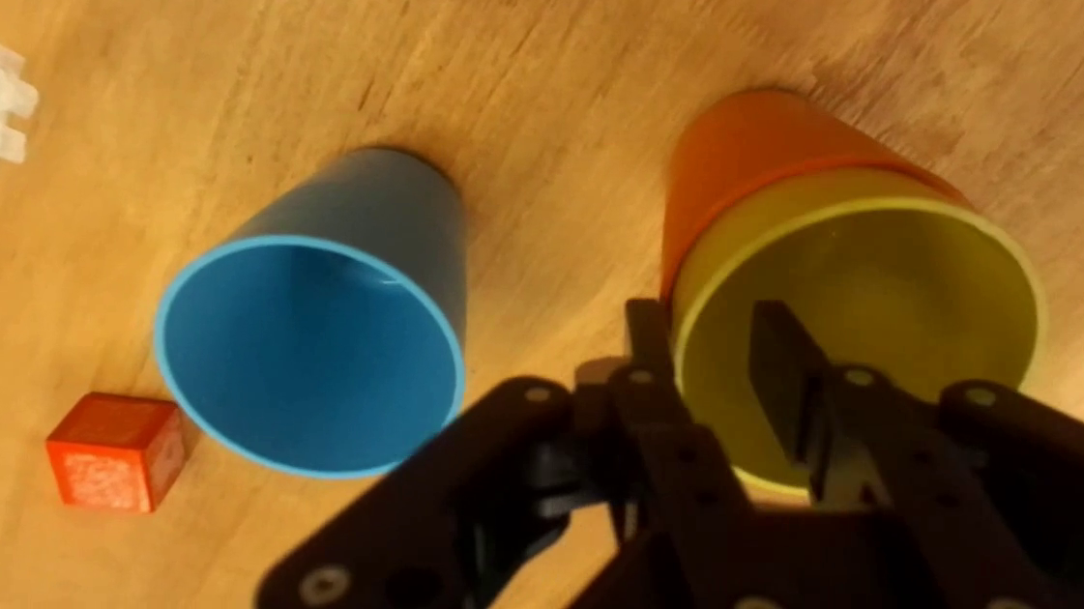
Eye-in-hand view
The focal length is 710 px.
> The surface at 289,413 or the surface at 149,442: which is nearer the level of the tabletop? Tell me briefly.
The surface at 149,442 is lower.
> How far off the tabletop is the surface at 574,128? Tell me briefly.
It's 0.000 metres up.
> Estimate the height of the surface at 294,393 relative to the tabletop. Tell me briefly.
Its height is 0.062 metres.
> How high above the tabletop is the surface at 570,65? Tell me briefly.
It's 0.000 metres up.
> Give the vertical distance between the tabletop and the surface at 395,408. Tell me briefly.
Its height is 0.065 metres.
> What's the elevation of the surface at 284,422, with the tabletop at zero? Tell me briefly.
Its height is 0.072 metres.
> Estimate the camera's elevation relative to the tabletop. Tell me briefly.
It's 0.223 metres up.
